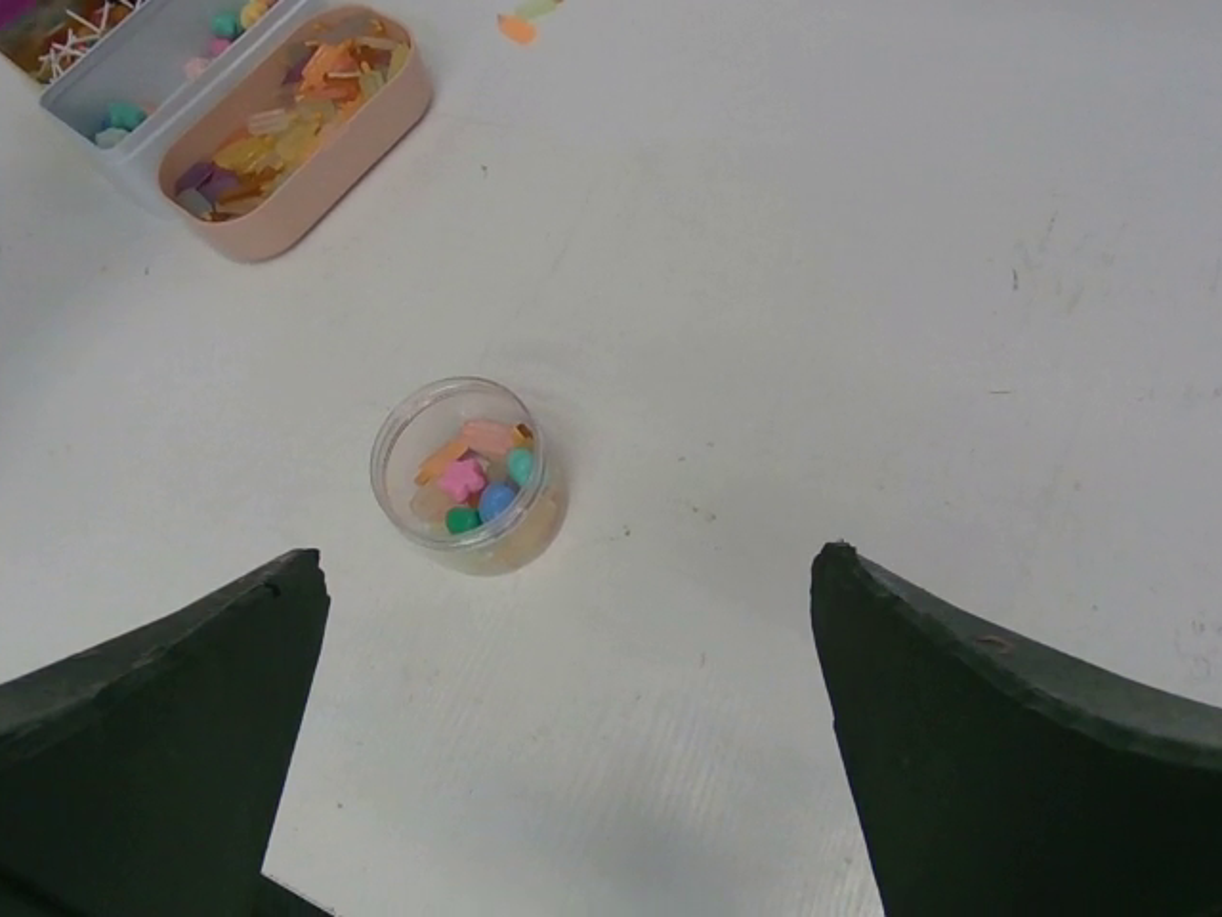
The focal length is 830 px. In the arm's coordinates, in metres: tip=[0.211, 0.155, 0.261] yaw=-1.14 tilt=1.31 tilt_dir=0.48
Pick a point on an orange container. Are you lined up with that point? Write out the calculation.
Orange container: pixel (252, 237)
Going straight down, the gripper lands at: (668, 726)
Offset right in the picture: about -0.239 m
Offset up in the picture: about 0.292 m
Picture right, in the arm's axes = (cos(yaw), sin(yaw)) = (cos(-1.14), sin(-1.14)) = (0.418, -0.909)
Picture up, in the arm's axes = (-sin(yaw), cos(yaw)) = (0.909, 0.418)
Move = offset right * picture right + offset up * picture up = -0.239 * (0.418, -0.909) + 0.292 * (0.909, 0.418) = (0.166, 0.339) m
Target = tip + move = (0.211, 0.155) + (0.166, 0.339) = (0.377, 0.494) m
Distance to move = sqrt(0.166^2 + 0.339^2) = 0.377 m
Lined up (within 0.02 m)? 0.377 >= 0.02, so no
